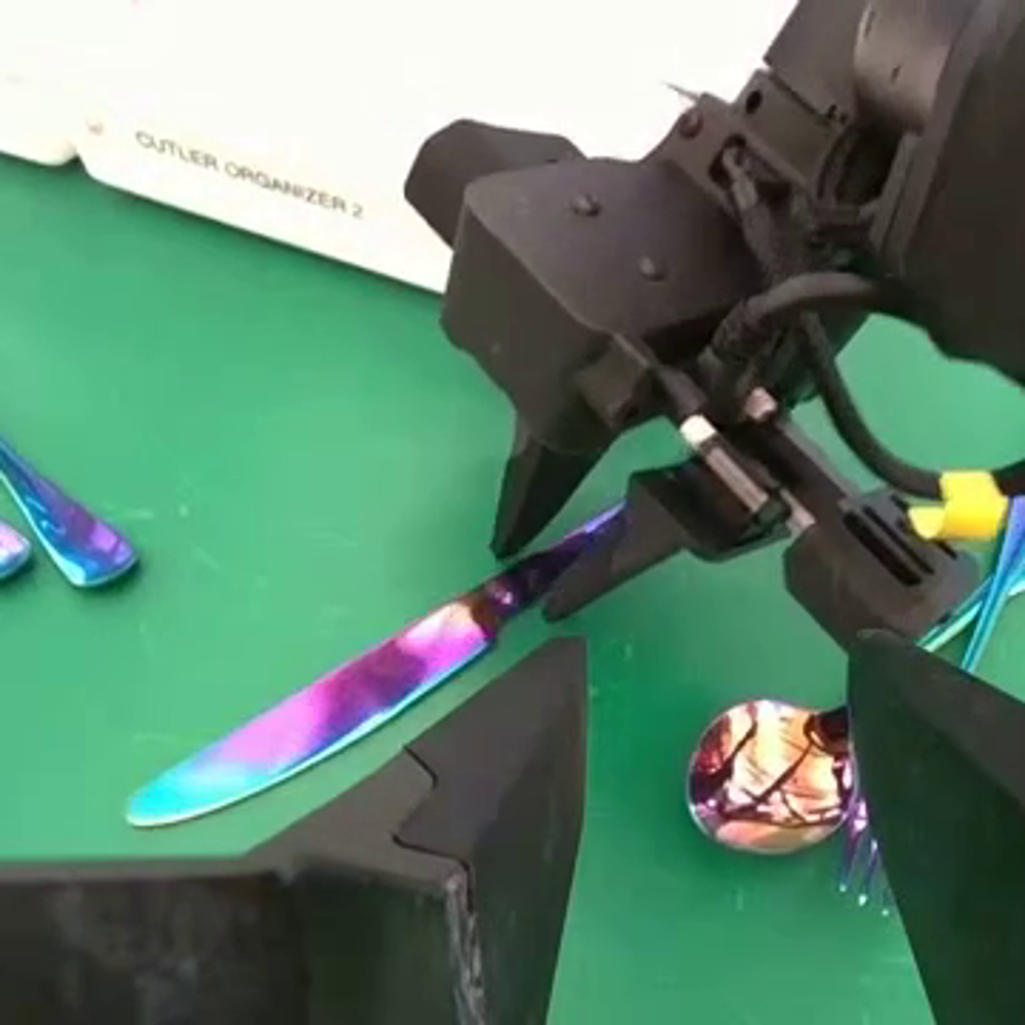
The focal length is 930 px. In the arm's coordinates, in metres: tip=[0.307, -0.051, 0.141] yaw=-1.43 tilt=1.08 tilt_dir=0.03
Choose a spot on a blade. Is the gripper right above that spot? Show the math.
Blade: at (357, 698)
Spot straight below the gripper: (555, 1015)
Offset right in the image ≈ -0.062 m
Offset up in the image ≈ 0.080 m
Image right, in the arm's axes = (cos(yaw), sin(yaw)) = (cos(-1.43), sin(-1.43)) = (0.140, -0.990)
Image up, in the arm's axes = (-sin(yaw), cos(yaw)) = (0.990, 0.140)
Move = offset right × image right + offset up × image up = -0.062 × (0.140, -0.990) + 0.080 × (0.990, 0.140) = (0.071, 0.073) m
New position = tip + move = (0.307, -0.051) + (0.071, 0.073) = (0.378, 0.022) m
Distance to move = √(0.071² + 0.073²) = 0.102 m
Lined up (within 0.02 m)? 0.102 ≥ 0.02, so no
